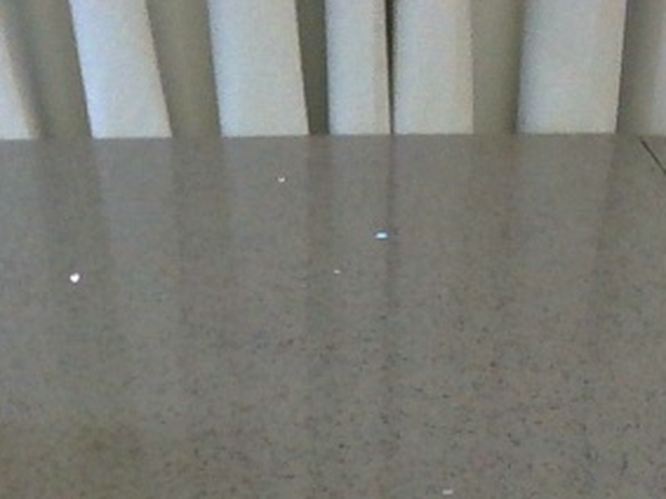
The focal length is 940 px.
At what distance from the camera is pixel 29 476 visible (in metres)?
0.359

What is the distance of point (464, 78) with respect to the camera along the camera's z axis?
70.2 centimetres

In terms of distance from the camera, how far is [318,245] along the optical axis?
1.785 ft

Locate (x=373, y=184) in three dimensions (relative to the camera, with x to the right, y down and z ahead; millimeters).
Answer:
(27, -42, 627)

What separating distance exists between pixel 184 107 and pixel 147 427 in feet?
1.288

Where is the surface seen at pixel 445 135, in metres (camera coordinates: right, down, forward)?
(0.084, -0.083, 0.704)

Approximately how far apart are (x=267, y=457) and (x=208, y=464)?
2.3 cm

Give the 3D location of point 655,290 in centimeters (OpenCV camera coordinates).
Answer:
(16.8, 2.2, 48.4)

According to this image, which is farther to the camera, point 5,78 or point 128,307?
point 5,78

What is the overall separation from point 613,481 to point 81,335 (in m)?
0.259

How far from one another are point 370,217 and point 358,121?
0.490 feet

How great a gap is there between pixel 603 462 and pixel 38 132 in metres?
0.539

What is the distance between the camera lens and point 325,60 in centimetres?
70.7

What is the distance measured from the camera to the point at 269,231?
1.859 ft

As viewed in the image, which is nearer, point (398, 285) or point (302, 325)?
point (302, 325)

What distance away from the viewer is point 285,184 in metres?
0.631

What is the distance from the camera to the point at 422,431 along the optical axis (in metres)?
0.377

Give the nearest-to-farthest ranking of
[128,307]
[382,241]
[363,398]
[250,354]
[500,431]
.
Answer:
1. [500,431]
2. [363,398]
3. [250,354]
4. [128,307]
5. [382,241]

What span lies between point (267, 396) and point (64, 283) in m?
0.166

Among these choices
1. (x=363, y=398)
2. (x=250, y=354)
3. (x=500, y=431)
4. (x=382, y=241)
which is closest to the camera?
(x=500, y=431)

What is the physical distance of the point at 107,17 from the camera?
2.239 ft

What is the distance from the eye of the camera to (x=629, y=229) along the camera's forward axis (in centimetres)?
55.7

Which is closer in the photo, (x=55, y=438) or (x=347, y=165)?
(x=55, y=438)
